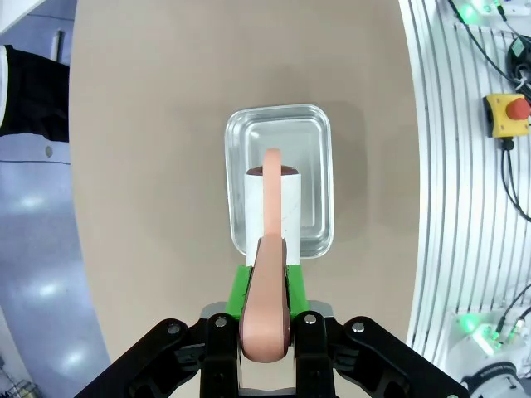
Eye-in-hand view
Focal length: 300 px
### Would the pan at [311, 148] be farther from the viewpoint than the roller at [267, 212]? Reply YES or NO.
YES

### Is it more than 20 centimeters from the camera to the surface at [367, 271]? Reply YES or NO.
YES

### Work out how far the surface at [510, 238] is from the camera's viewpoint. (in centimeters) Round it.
The camera is 46 centimeters from the surface at [510, 238].

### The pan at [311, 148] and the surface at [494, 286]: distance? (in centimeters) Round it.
Around 49 centimeters.

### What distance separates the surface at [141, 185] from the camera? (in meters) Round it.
Looks like 0.46 meters.

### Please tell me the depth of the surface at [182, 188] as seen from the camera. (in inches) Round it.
Its depth is about 17 inches.

